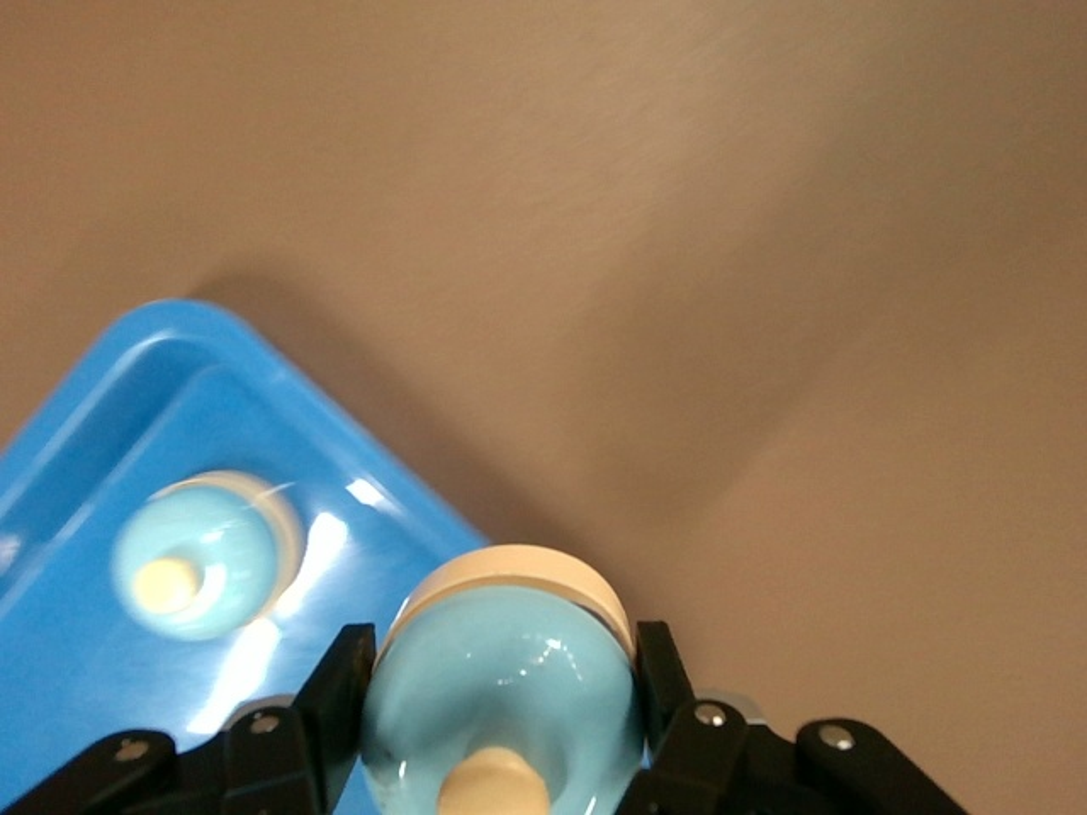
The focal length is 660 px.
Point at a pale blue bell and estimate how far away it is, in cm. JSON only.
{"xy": [503, 678], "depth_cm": 11.3}
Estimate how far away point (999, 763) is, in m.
0.277
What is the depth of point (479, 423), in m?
0.267
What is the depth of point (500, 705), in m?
0.111
